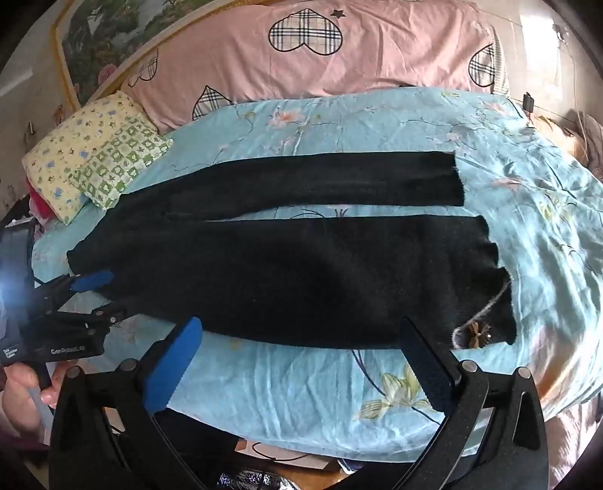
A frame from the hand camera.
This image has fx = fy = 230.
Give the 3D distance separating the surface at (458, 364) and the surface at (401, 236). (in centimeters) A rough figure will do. Around 13 cm
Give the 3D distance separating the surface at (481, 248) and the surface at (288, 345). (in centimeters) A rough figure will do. Around 17 cm
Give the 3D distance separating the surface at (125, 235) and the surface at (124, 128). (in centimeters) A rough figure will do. Around 54 cm
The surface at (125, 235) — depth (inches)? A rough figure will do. Around 12 in
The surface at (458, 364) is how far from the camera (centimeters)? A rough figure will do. Around 6 cm
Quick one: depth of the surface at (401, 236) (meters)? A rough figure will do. Around 0.18 m
